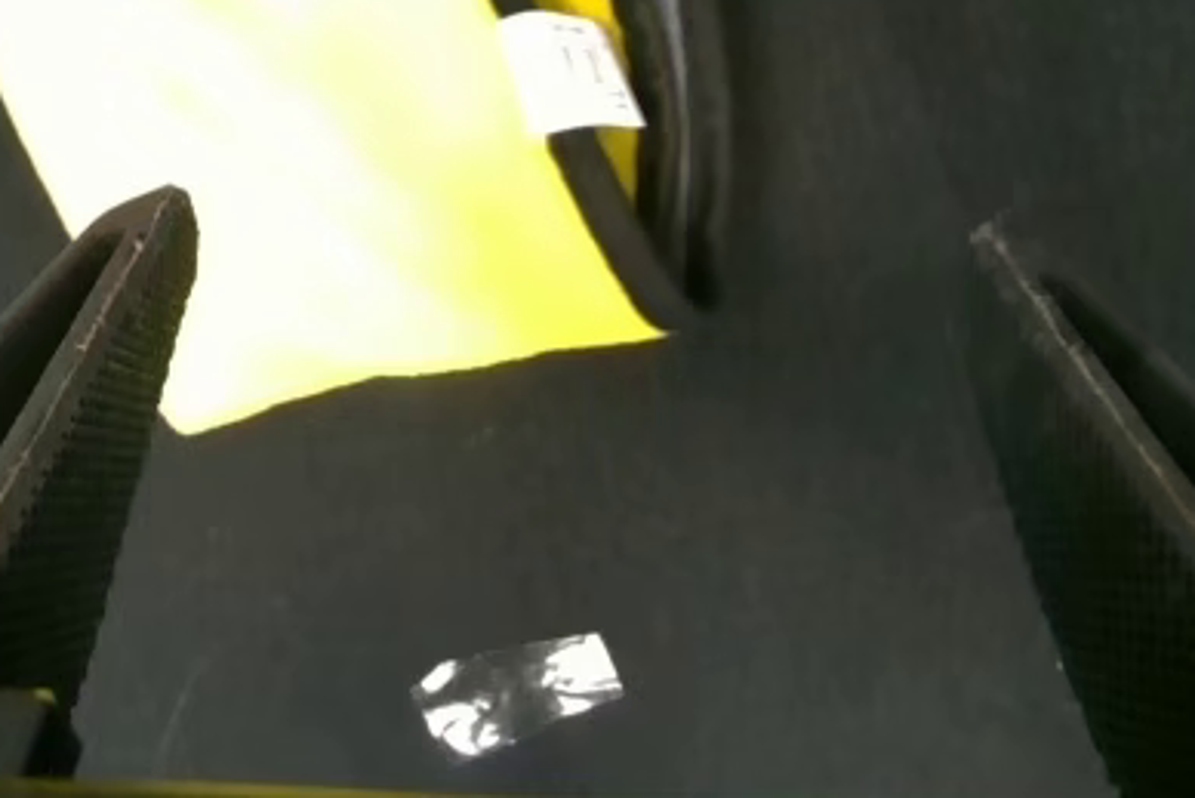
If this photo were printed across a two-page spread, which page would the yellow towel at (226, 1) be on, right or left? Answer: Left.
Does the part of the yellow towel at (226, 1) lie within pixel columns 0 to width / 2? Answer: Yes.
